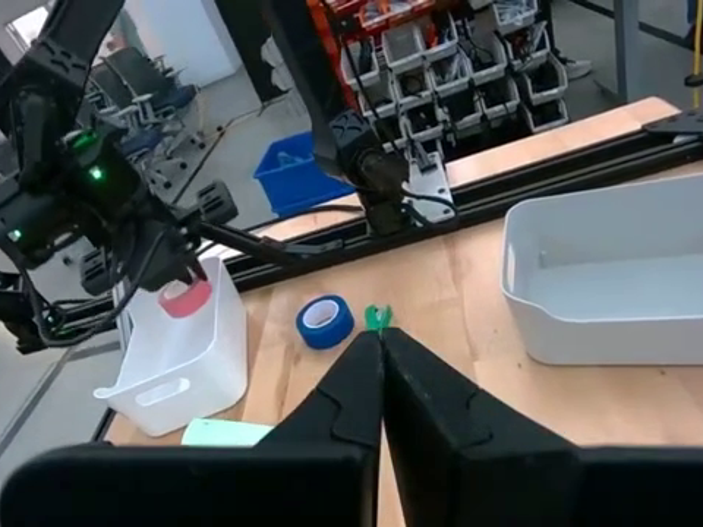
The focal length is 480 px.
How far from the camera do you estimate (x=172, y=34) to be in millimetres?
4671

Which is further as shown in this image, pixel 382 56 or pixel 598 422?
pixel 382 56

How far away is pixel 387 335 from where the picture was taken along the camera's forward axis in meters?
0.10

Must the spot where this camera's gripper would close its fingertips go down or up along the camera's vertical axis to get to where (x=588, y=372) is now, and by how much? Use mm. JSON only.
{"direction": "down", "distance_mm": 67}

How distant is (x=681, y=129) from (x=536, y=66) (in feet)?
5.46

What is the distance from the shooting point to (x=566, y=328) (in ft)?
1.17

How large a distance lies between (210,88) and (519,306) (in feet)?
17.60

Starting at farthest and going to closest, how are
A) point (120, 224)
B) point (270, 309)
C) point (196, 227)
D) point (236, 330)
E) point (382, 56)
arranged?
1. point (382, 56)
2. point (270, 309)
3. point (236, 330)
4. point (196, 227)
5. point (120, 224)

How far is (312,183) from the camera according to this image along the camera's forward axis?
94.55 inches

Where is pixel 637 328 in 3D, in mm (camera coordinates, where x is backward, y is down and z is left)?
(-340, 46, -201)

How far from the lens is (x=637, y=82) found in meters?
2.35

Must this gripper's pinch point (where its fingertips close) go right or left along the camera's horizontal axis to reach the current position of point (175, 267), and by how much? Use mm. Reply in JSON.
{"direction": "left", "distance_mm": 178}

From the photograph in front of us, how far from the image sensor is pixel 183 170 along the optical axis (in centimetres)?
408.2

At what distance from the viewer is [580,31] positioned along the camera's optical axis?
331.5 centimetres

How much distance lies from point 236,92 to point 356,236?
4.83 meters

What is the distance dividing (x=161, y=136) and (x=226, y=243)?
4.23 meters

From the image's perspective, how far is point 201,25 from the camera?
4721 millimetres

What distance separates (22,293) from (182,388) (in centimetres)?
43.4

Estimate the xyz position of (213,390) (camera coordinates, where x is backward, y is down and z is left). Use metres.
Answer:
(-0.470, 0.127, 0.139)

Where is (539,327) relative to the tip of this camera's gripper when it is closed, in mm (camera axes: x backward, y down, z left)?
(-260, 30, -138)

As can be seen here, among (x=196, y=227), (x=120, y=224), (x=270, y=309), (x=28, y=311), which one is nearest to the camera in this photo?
(x=120, y=224)

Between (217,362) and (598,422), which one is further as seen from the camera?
(217,362)

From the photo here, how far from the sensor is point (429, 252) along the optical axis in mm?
581

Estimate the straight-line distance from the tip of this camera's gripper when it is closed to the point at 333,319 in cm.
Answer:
39.7

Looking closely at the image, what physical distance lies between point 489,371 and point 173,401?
30.5 centimetres

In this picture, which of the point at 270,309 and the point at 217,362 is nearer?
the point at 217,362

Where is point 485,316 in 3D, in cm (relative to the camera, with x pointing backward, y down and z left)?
(-46.6, 5.2, -12.9)
